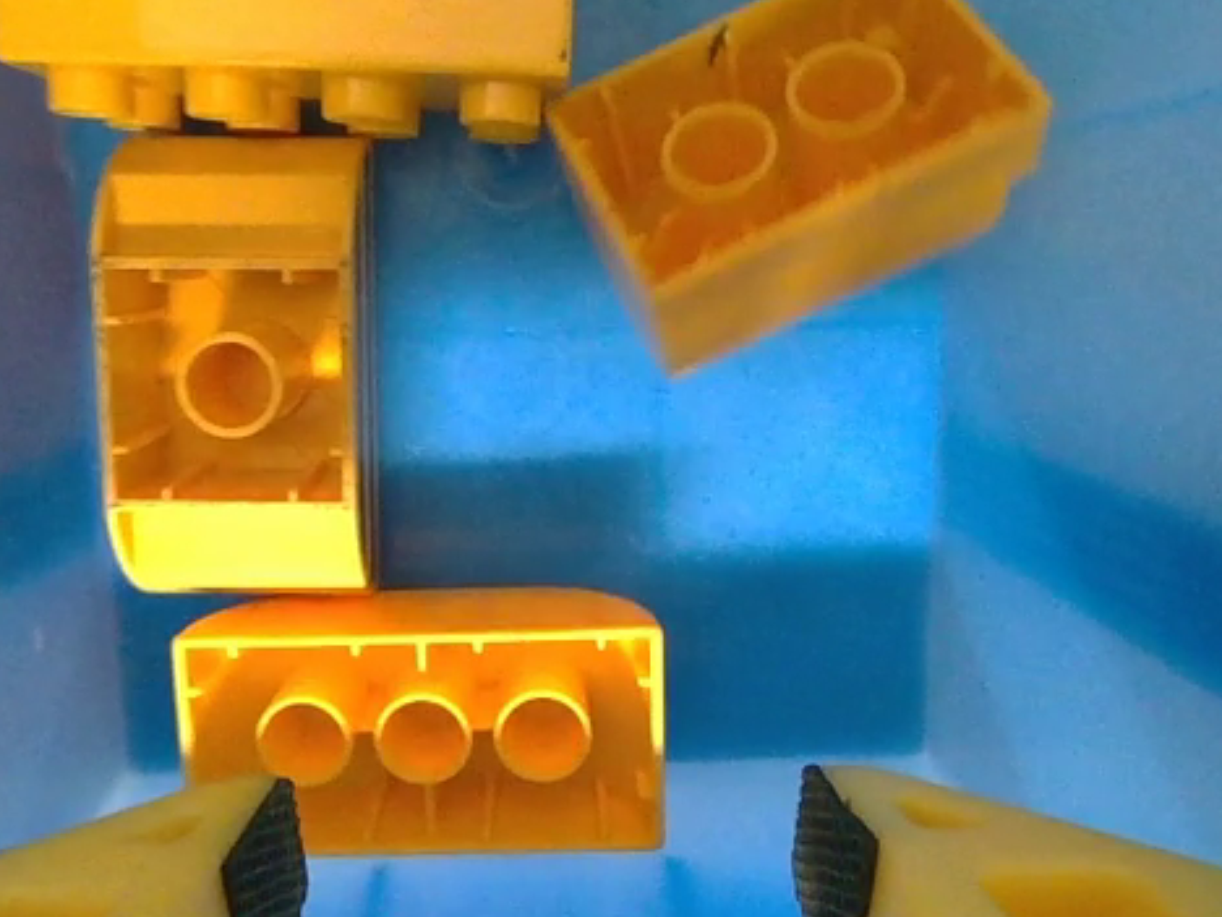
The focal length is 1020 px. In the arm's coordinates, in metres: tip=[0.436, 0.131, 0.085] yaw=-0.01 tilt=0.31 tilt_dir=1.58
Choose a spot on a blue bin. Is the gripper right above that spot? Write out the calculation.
Blue bin: at (1158, 461)
Where the gripper would land: (548, 680)
Offset right in the picture ≈ 0.062 m
Offset up in the picture ≈ 0.030 m
Picture right, in the arm's axes = (cos(yaw), sin(yaw)) = (cos(-0.01), sin(-0.01)) = (1.000, -0.010)
Picture up, in the arm's axes = (-sin(yaw), cos(yaw)) = (0.010, 1.000)
Move = offset right × picture right + offset up × picture up = 0.062 × (1.000, -0.010) + 0.030 × (0.010, 1.000) = (0.062, 0.029) m
New position = tip + move = (0.436, 0.131) + (0.062, 0.029) = (0.498, 0.160) m
Distance to move = √(0.062² + 0.029²) = 0.068 m
Lined up (within 0.02 m)? 0.068 ≥ 0.02, so no
